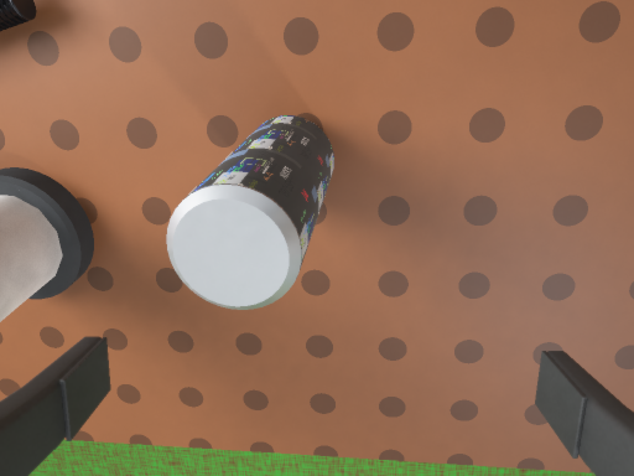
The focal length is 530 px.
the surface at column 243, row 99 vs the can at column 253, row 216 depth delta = 0.12 m
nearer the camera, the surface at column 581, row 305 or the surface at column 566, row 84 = the surface at column 566, row 84
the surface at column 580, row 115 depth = 0.29 m
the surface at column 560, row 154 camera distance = 0.30 m
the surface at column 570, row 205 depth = 0.31 m
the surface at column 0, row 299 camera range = 0.29 m
